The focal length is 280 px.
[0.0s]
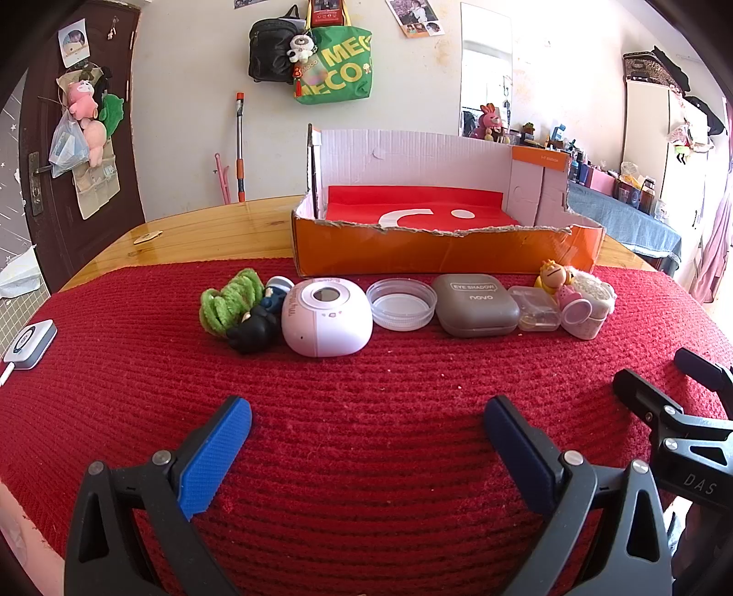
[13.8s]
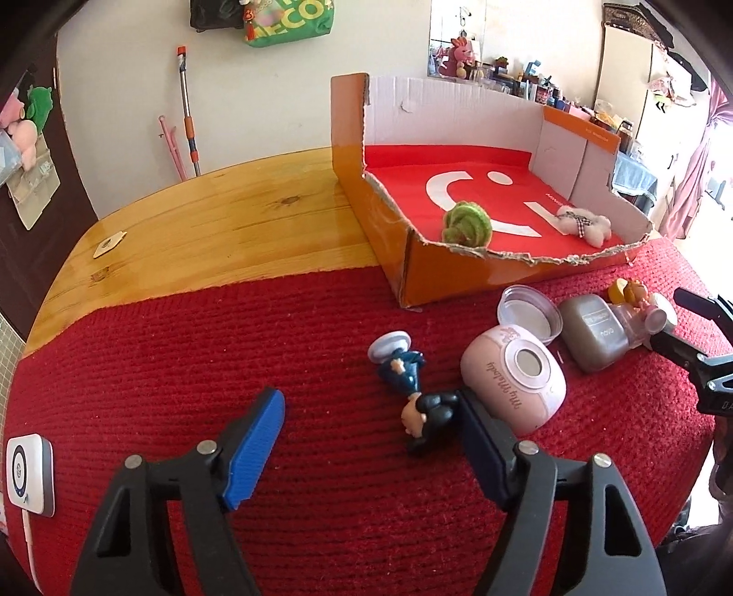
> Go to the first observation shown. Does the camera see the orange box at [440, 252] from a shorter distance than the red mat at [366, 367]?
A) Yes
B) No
B
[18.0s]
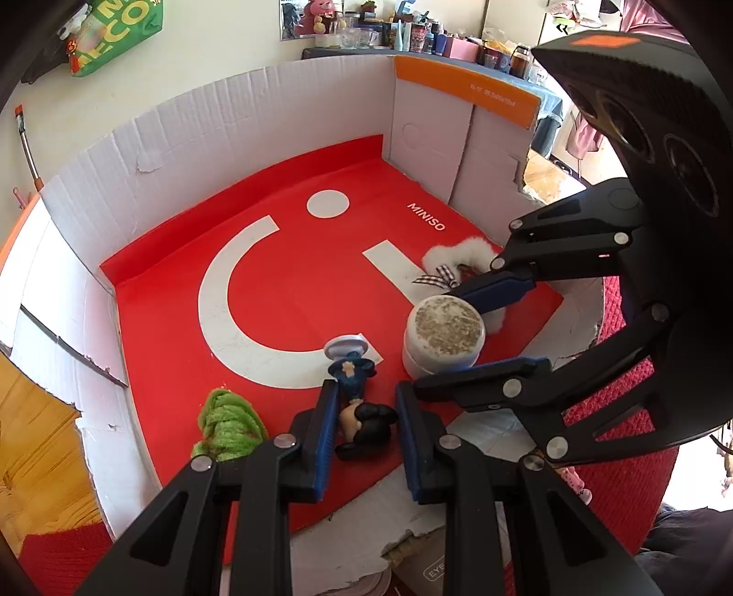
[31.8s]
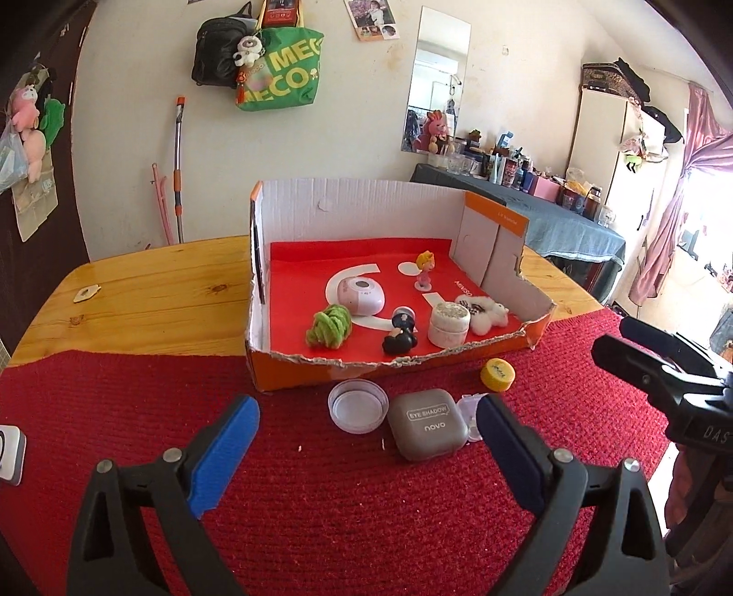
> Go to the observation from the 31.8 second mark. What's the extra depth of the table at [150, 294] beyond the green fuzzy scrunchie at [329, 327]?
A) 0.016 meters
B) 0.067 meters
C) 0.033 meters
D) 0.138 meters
B
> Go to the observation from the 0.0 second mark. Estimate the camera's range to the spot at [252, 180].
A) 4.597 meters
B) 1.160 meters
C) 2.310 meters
B
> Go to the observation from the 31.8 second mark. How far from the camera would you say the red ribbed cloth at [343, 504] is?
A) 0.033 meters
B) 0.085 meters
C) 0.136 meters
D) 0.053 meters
C
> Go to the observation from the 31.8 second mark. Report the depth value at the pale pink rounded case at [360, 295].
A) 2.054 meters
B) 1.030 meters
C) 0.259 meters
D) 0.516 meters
C
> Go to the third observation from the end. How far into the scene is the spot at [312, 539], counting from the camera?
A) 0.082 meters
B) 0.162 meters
A
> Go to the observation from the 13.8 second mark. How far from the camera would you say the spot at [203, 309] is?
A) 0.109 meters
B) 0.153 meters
B
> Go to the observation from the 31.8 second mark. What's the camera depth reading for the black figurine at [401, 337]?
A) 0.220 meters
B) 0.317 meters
A
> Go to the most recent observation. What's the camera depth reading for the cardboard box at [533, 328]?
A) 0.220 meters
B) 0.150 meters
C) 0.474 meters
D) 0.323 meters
A
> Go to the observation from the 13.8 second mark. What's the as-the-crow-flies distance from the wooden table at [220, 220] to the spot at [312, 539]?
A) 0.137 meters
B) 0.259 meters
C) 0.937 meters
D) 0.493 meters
B
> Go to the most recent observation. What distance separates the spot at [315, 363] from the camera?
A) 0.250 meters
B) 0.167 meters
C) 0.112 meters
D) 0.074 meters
B
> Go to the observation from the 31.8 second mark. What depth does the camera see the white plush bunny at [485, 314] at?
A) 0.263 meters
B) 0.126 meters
A
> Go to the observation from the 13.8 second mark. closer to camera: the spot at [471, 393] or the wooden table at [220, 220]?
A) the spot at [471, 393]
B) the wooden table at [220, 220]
A
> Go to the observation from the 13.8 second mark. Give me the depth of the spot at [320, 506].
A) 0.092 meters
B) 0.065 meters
A
